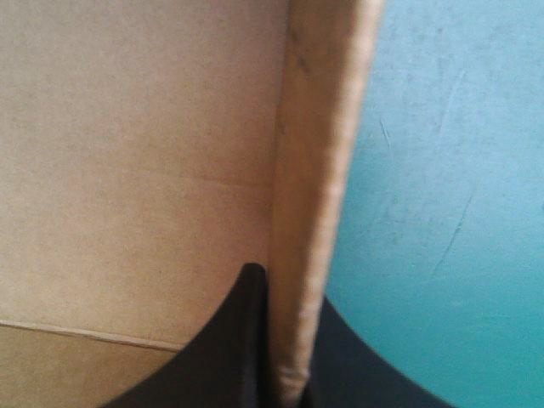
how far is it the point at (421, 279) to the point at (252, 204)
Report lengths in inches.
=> 3.3
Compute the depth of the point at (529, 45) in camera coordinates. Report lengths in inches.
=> 6.4
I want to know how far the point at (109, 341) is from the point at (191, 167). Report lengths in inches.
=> 3.6
